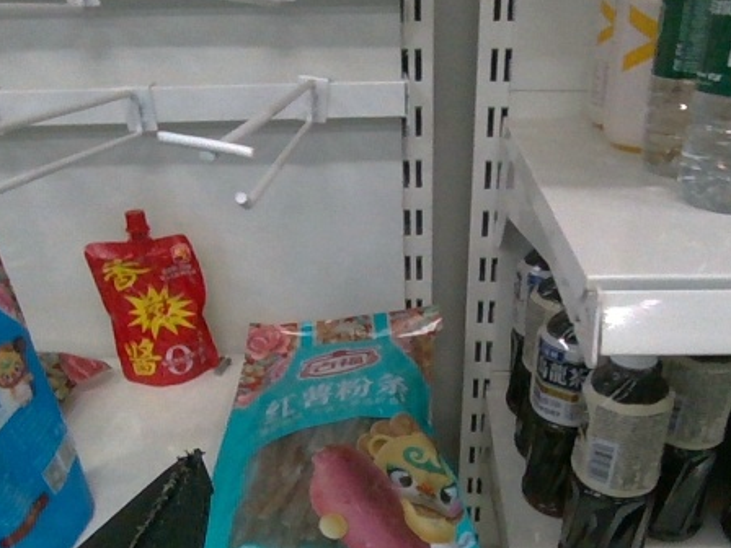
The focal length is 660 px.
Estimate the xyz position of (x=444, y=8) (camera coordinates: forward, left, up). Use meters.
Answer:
(0.600, -0.071, 0.235)

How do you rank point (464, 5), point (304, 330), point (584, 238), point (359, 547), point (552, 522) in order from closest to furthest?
point (584, 238) < point (359, 547) < point (552, 522) < point (464, 5) < point (304, 330)

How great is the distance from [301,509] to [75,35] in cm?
43.4

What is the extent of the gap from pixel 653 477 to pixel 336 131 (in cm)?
39.8

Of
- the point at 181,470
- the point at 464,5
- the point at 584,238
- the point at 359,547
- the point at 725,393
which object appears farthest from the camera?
the point at 464,5

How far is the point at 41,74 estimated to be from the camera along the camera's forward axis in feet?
1.954

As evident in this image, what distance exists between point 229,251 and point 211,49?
189 millimetres

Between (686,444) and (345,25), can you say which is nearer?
(686,444)

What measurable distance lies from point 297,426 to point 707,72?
379mm

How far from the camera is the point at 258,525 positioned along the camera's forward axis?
440 mm

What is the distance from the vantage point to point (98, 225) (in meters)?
0.660

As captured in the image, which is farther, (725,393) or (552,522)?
(552,522)

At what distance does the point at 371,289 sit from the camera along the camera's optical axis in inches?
27.02

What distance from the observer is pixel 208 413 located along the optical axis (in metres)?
0.620

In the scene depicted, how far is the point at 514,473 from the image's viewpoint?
23.36 inches

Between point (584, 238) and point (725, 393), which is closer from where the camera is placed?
point (584, 238)

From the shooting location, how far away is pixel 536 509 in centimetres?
54.8

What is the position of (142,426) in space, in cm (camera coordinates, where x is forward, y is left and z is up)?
(60.6, 20.4, -14.1)

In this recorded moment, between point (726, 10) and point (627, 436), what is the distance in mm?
249

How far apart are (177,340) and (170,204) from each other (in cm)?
13.1

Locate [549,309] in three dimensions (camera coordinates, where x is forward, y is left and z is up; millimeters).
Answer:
(533, -152, -29)

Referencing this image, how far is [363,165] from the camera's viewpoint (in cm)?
63.1

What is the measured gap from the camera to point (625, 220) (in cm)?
35.2
